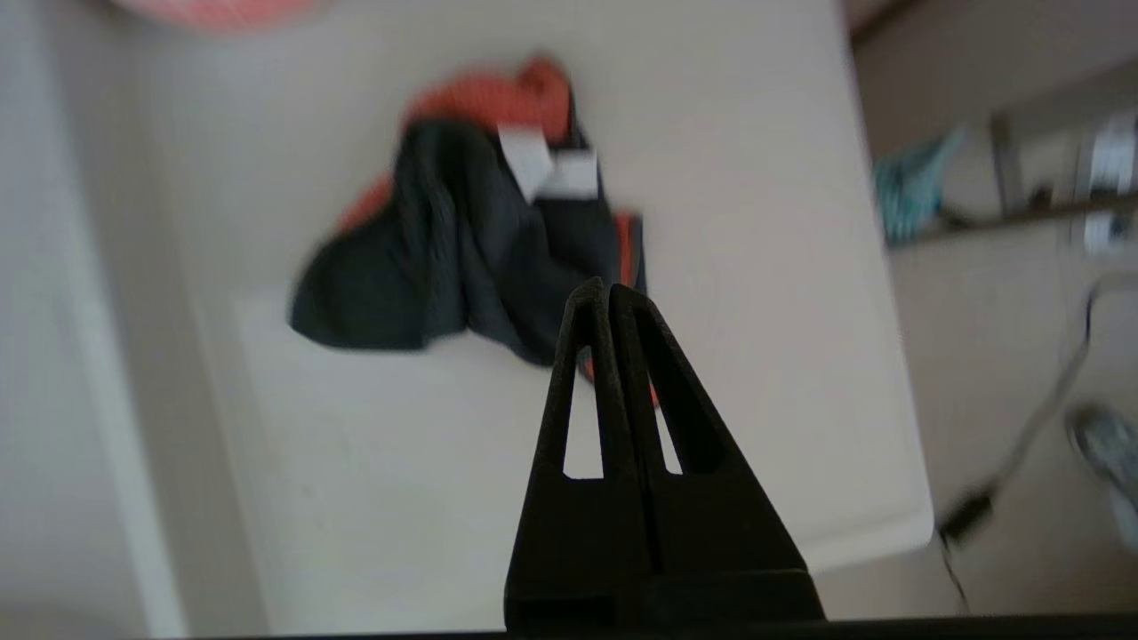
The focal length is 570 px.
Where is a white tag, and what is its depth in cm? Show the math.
Location: (523, 139)
Edges: (517, 127), (540, 188)
Span in pixels = √((540 − 517)² + (188 − 127)²) = 65 px
Actual span ≈ 3.1 cm
Distance from the camera = focal length × actual span / span in pixels = 570 × 3.1 / 65 = 27.2 cm
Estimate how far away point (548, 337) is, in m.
0.297
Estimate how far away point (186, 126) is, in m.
0.290
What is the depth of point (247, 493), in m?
0.302
